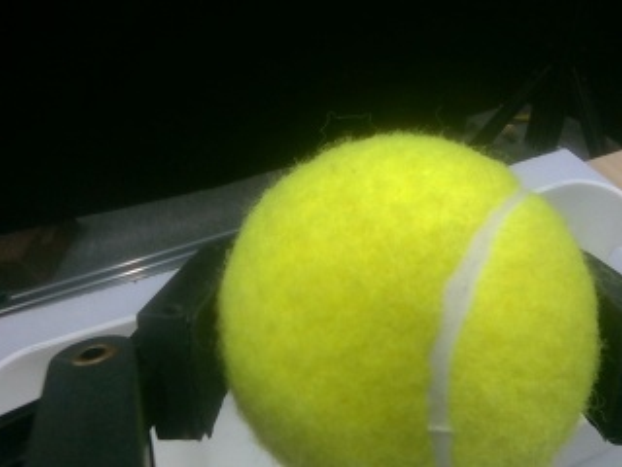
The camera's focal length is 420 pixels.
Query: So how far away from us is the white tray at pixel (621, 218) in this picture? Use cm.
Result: Approximately 18.3 centimeters
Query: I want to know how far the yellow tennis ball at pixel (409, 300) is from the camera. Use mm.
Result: Approximately 54 millimeters
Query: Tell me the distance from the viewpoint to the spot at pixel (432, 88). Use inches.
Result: Approximately 46.5 inches
